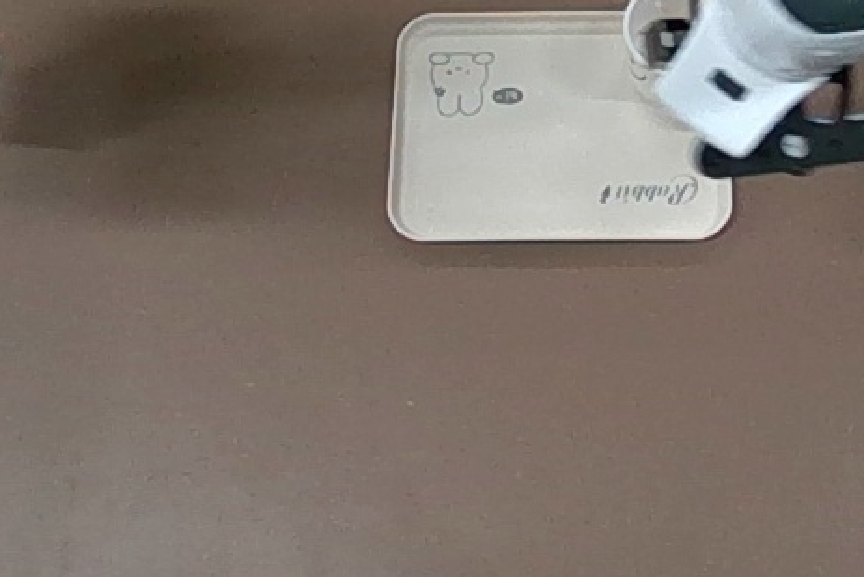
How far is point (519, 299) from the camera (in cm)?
107.9
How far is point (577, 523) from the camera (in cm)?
100.7
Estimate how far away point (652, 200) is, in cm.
109.9
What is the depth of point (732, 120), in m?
0.675
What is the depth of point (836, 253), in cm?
108.2
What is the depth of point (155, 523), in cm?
101.6
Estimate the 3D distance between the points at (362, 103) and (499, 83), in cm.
12.7
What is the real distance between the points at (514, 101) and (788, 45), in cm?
59.1
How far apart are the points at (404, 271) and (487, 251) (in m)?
0.076
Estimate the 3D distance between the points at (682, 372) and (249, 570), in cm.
39.1
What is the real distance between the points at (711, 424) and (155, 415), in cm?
47.2
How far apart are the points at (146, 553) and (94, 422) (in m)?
0.119
